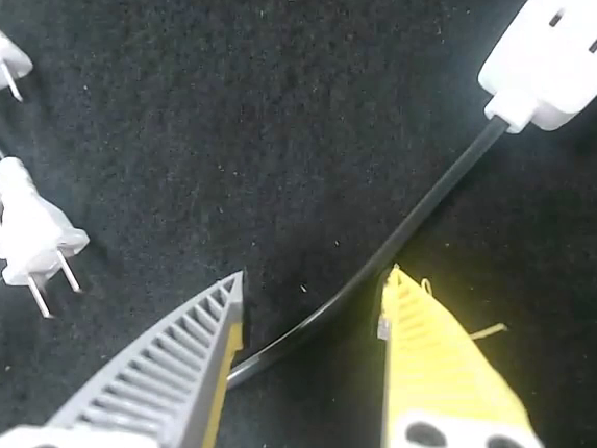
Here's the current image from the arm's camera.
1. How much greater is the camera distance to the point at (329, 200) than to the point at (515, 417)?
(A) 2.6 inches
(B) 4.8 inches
(A) 2.6 inches
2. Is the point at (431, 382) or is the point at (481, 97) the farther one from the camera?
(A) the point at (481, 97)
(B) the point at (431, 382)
(A) the point at (481, 97)
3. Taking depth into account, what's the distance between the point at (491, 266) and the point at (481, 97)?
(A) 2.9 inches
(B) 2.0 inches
(B) 2.0 inches
